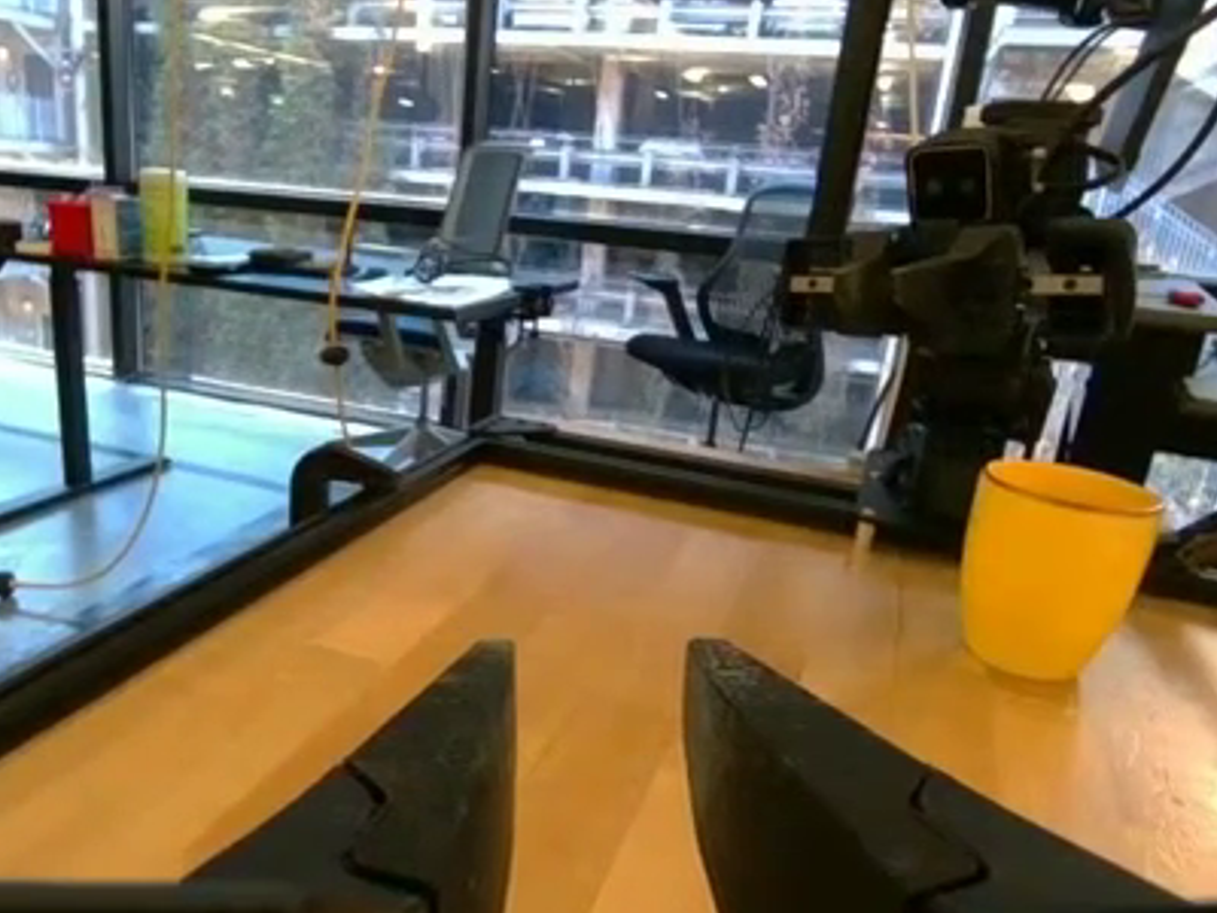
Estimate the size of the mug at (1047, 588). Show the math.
Actual size ≈ 12.6 cm
Opposite edges: (1025, 679), (1078, 467)
Size in the image = √((1078 - 1025)² + (679 - 467)²) = 219 px
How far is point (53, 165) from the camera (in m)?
3.85
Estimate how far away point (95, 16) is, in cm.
357.1
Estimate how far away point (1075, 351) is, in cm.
51.6
